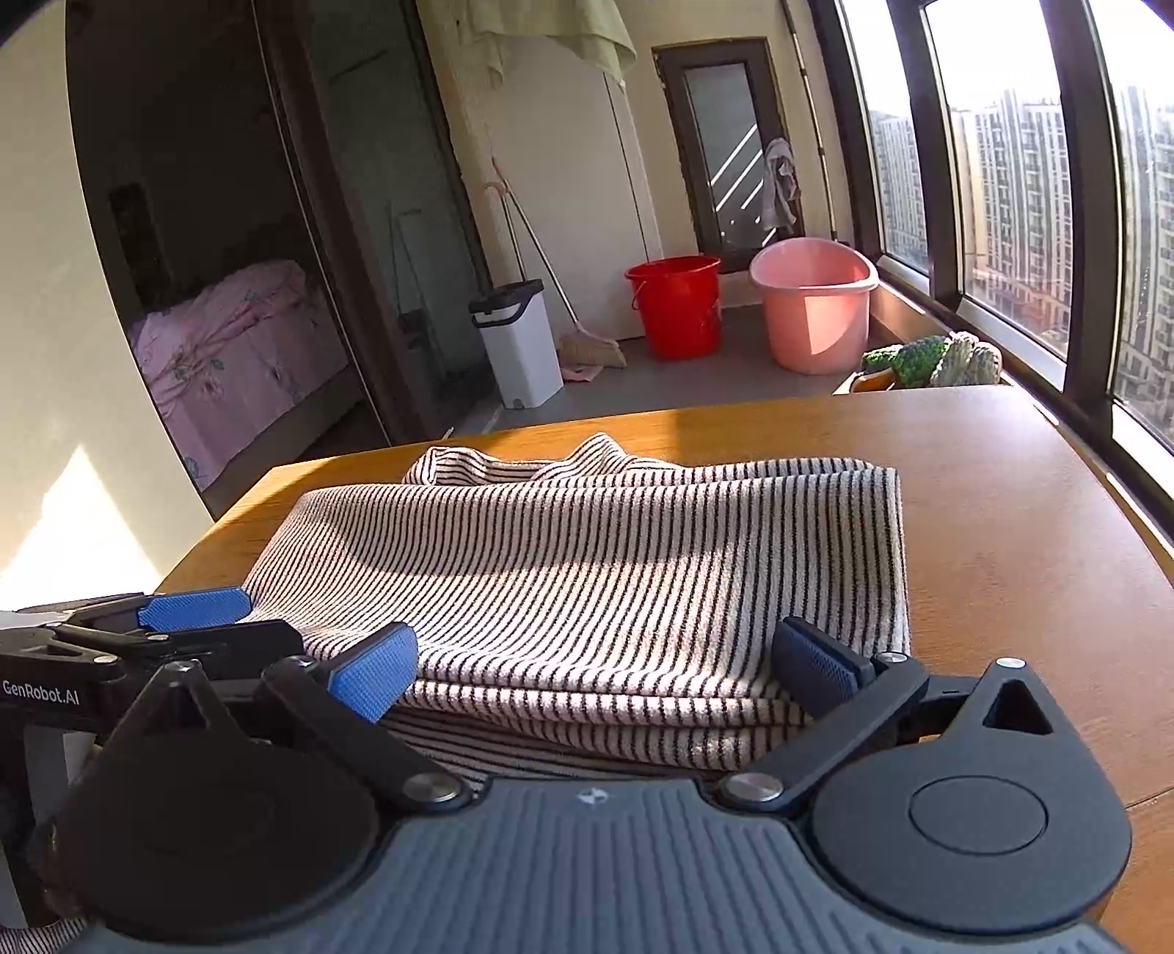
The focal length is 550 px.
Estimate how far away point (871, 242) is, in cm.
171.7
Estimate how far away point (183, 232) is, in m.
1.14
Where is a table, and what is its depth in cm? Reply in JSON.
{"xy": [1028, 558], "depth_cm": 16.8}
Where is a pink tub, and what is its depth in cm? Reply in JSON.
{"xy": [815, 312], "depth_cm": 142.6}
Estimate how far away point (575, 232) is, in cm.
191.2
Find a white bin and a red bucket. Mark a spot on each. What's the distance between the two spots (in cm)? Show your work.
White bin: pixel (518, 342), depth ≈ 165.4 cm
Red bucket: pixel (679, 305), depth ≈ 174.3 cm
Gap in the image plane ≈ 54.8 cm
Depth gap = 174.3 − 165.4 = 8.9 cm
Total distance = √(gap in the image plane² + depth gap²) = √(54.8² + 8.9²) = 55.5 cm
